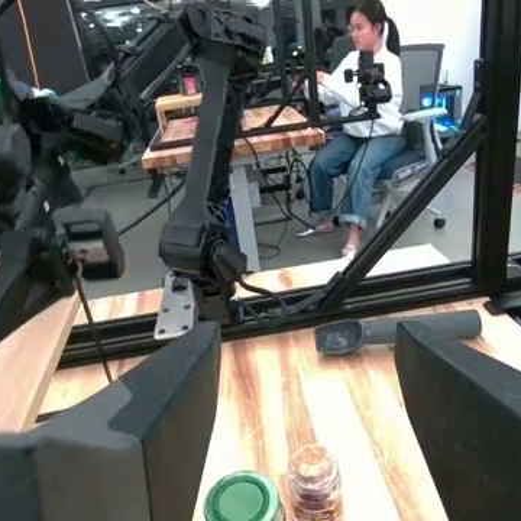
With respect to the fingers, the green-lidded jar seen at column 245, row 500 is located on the left.
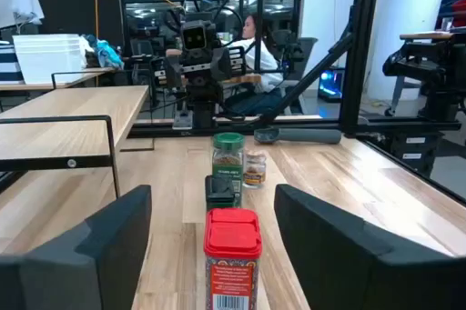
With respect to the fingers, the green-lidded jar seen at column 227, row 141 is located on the right.
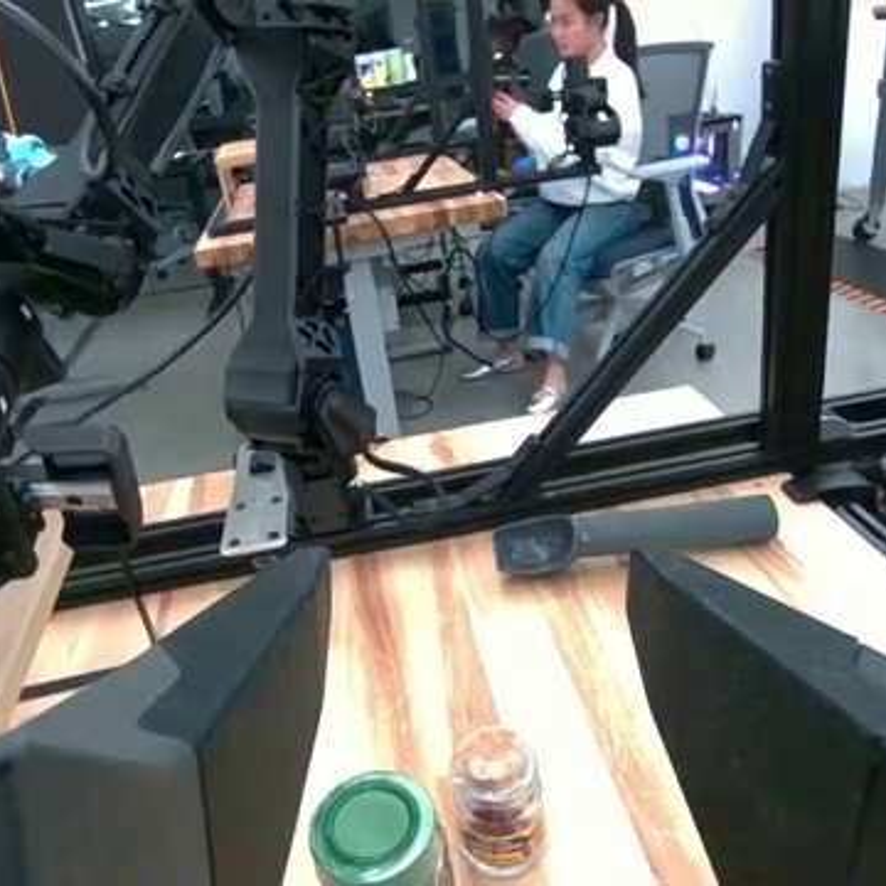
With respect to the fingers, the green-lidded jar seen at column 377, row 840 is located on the left.
